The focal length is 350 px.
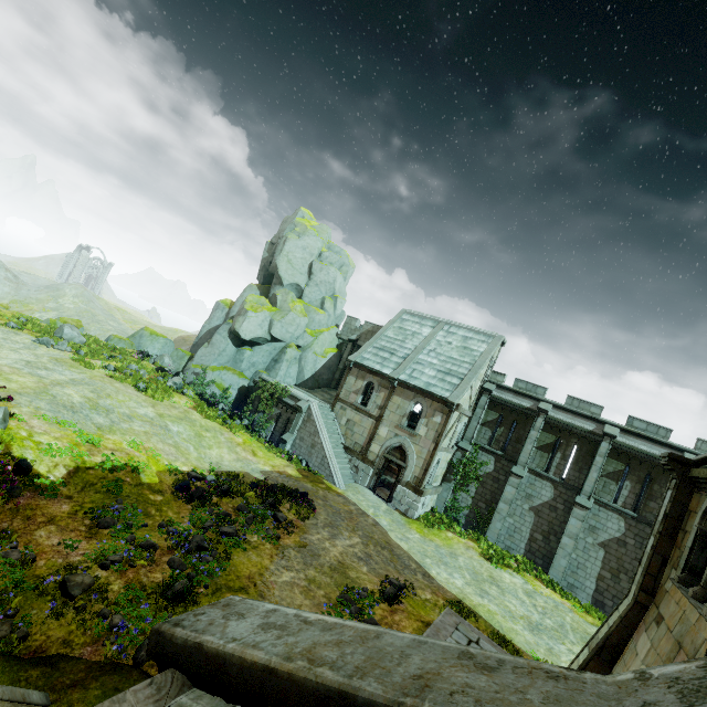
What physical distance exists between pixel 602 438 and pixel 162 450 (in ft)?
79.1

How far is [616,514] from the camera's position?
2030cm

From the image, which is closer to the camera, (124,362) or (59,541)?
(59,541)

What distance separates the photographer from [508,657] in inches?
62.8

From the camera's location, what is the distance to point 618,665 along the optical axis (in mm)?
7375

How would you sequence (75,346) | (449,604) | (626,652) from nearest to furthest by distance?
(626,652)
(449,604)
(75,346)

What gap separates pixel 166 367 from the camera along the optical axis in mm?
26734

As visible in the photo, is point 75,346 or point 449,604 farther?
point 75,346

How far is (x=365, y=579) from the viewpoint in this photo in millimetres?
13008

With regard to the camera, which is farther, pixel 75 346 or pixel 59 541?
pixel 75 346

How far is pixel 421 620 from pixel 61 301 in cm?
7015

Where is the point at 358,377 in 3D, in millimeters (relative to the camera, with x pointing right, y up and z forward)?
(366, -1749, 26031)

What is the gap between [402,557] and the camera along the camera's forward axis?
16.2 m

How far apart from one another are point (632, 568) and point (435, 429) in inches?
494

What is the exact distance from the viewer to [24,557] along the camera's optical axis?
26.0ft

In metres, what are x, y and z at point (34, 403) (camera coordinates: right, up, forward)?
(-11.58, -1.83, 12.84)

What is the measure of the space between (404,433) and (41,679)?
63.3 feet

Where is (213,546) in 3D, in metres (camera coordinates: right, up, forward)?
(-4.43, -6.11, 11.20)

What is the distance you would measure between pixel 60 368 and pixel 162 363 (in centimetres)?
982

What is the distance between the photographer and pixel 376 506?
21.2m

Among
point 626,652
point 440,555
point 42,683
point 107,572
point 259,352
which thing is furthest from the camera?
point 259,352

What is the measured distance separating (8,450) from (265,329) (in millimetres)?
20212

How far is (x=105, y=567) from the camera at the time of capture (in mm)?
8562
